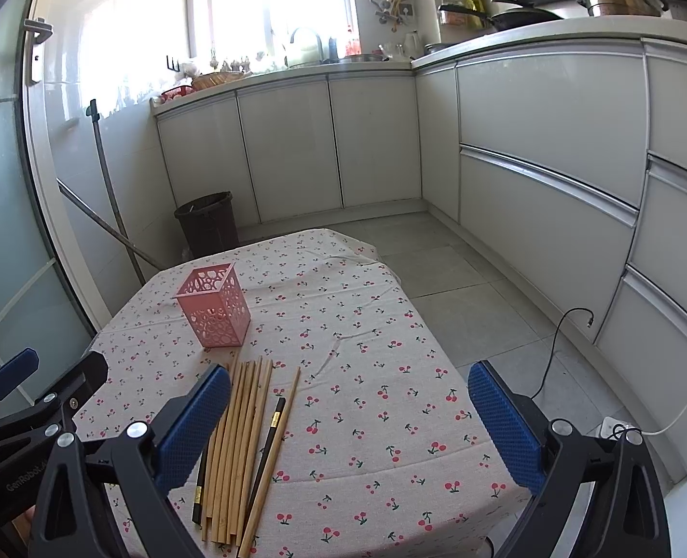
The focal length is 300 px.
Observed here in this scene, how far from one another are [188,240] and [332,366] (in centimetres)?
102.1

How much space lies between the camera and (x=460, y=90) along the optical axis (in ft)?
2.702

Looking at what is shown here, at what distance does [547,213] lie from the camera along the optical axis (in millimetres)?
602

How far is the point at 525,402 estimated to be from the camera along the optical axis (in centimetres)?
7.6

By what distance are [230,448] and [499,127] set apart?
94.9cm

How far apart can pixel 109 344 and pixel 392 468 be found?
0.541 meters

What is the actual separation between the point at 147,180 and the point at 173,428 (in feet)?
4.182

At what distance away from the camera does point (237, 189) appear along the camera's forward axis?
128.2 centimetres

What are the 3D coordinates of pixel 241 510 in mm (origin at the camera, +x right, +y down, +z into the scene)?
(-95, 211, 199)

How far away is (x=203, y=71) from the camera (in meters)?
1.381

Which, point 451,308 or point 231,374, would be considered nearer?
point 231,374

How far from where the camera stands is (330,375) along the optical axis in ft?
1.134

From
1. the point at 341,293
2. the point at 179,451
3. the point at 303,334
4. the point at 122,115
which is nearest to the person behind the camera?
the point at 179,451

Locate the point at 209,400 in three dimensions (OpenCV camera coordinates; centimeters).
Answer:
(-4.6, 4.1, 8.9)

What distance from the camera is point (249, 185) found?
1282 millimetres

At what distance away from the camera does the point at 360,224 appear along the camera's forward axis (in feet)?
4.724

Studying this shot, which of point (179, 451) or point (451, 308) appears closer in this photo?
point (179, 451)

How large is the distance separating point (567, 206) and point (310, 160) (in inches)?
41.84

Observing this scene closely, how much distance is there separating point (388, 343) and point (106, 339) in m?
0.542

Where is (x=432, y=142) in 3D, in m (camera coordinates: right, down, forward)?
(0.384, -0.598, 1.168)

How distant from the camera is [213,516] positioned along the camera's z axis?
0.624ft

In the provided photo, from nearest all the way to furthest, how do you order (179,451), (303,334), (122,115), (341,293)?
(179,451) < (303,334) < (341,293) < (122,115)

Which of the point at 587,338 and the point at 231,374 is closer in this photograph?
the point at 231,374
